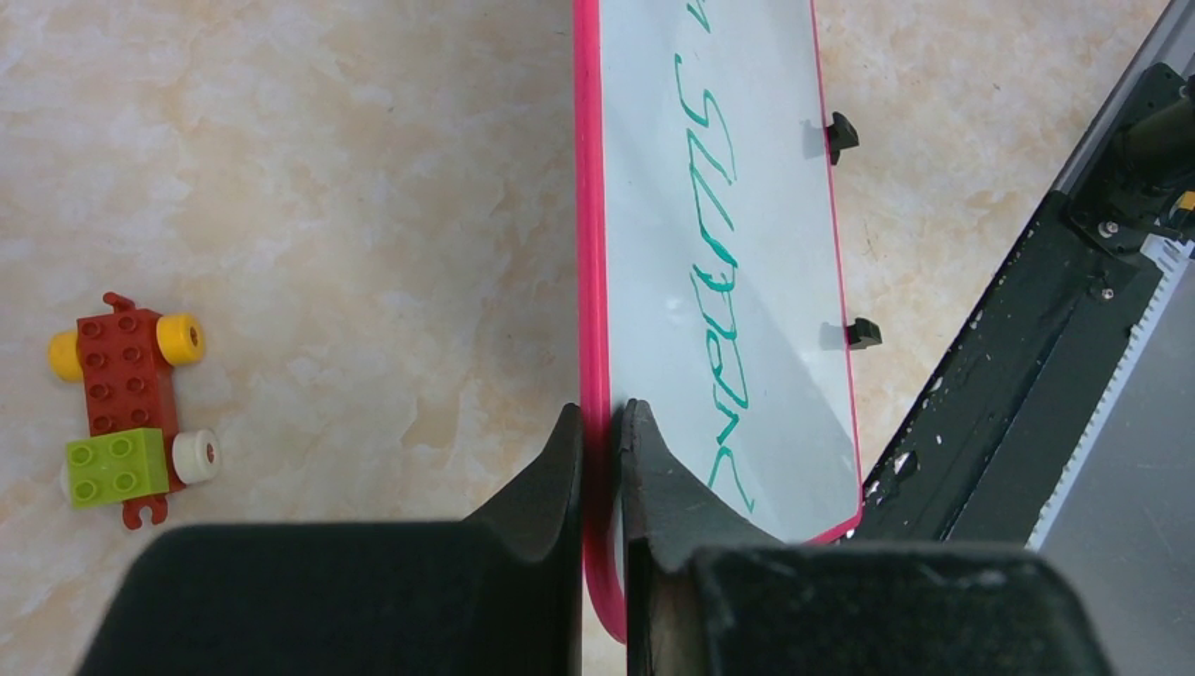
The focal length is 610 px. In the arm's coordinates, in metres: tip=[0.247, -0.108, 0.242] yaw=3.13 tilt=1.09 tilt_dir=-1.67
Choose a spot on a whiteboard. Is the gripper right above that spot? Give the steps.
Whiteboard: at (710, 275)
Going straight down, the gripper lands at: (608, 417)
Offset right in the picture ≈ 0.043 m
Offset up in the picture ≈ 0.053 m
Picture right, in the arm's axes = (cos(yaw), sin(yaw)) = (cos(3.13), sin(3.13)) = (-1.000, 0.012)
Picture up, in the arm's axes = (-sin(yaw), cos(yaw)) = (-0.012, -1.000)
Move = offset right × picture right + offset up × picture up = 0.043 × (-1.000, 0.012) + 0.053 × (-0.012, -1.000) = (-0.044, -0.052) m
Target = tip + move = (0.247, -0.108) + (-0.044, -0.052) = (0.203, -0.160) m
Length of the move = √((-0.044)² + (-0.052)²) = 0.068 m
Lined up (within 0.02 m)? 0.068 ≥ 0.02, so no
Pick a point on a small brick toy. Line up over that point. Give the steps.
Small brick toy: at (138, 461)
Going straight down, the gripper lands at: (608, 417)
Offset right in the picture ≈ -0.195 m
Offset up in the picture ≈ -0.010 m
Picture right, in the arm's axes = (cos(yaw), sin(yaw)) = (cos(3.13), sin(3.13)) = (-1.000, 0.012)
Picture up, in the arm's axes = (-sin(yaw), cos(yaw)) = (-0.012, -1.000)
Move = offset right × picture right + offset up × picture up = -0.195 × (-1.000, 0.012) + (-0.010) × (-0.012, -1.000) = (0.195, 0.008) m
Target = tip + move = (0.247, -0.108) + (0.195, 0.008) = (0.442, -0.100) m
Length of the move = √(0.195² + 0.008²) = 0.195 m
Lined up before moving (within 0.02 m)? 0.195 ≥ 0.02, so no
